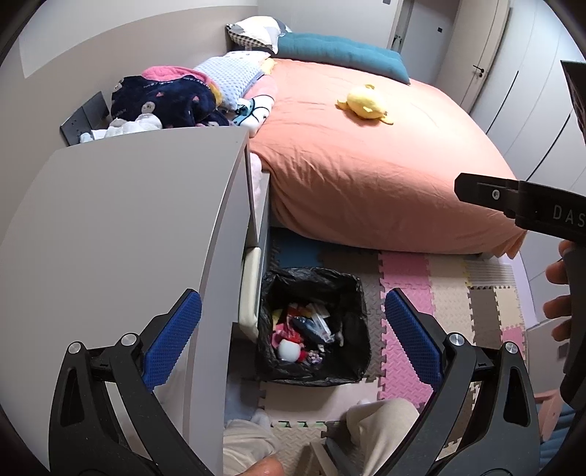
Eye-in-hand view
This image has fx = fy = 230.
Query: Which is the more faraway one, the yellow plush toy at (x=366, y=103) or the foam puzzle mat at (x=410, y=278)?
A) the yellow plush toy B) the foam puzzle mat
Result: B
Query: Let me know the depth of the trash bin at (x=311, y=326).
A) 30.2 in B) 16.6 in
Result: A
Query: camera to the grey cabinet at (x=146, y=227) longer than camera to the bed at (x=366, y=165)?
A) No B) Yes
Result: A
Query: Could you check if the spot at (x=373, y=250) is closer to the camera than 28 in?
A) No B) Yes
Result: A
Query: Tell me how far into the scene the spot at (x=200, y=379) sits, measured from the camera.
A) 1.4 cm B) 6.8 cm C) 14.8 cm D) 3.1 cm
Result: C
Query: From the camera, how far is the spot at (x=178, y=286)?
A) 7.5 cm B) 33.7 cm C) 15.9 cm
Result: C
